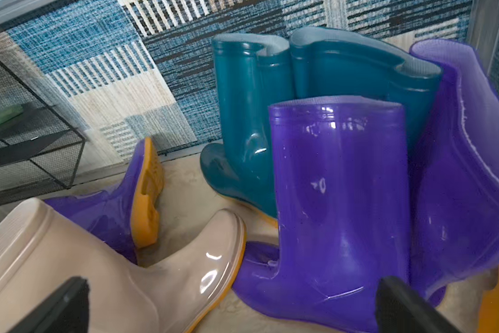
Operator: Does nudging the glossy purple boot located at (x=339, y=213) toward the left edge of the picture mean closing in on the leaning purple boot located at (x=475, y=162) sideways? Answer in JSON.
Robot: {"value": "no"}
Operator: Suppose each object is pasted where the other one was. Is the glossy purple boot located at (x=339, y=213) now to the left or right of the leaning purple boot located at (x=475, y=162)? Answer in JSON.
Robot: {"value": "right"}
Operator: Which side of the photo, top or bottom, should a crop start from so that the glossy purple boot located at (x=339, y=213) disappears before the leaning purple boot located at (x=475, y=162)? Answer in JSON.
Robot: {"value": "bottom"}
